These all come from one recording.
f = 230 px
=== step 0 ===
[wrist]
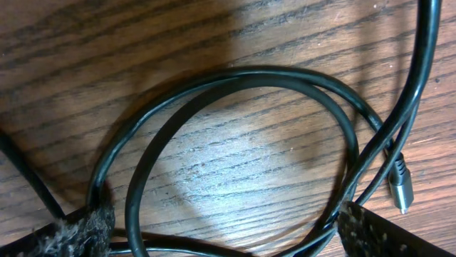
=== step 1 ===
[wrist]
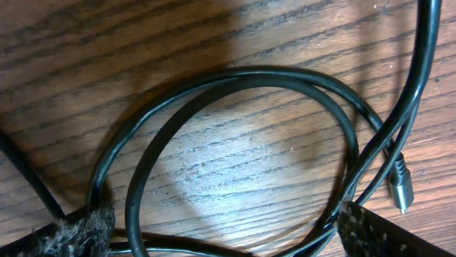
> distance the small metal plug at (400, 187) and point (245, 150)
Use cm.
8.4 centimetres
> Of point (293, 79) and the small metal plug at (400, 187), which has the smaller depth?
point (293, 79)
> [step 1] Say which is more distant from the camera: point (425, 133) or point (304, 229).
point (304, 229)
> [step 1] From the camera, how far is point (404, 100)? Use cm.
7.9 centimetres
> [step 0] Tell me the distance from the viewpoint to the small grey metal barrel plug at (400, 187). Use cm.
11.5 centimetres
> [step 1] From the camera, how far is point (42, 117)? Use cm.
7.9 centimetres
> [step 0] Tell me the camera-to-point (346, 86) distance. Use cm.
9.0 centimetres
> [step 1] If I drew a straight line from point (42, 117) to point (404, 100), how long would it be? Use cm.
12.4 centimetres
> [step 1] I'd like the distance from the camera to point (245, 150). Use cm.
9.8 centimetres
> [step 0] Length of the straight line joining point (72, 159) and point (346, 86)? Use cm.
11.0 centimetres
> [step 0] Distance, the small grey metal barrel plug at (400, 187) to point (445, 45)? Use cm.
6.7 centimetres
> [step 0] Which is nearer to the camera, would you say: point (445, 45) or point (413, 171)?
point (445, 45)
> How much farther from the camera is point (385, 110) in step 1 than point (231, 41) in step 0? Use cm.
2.3 centimetres
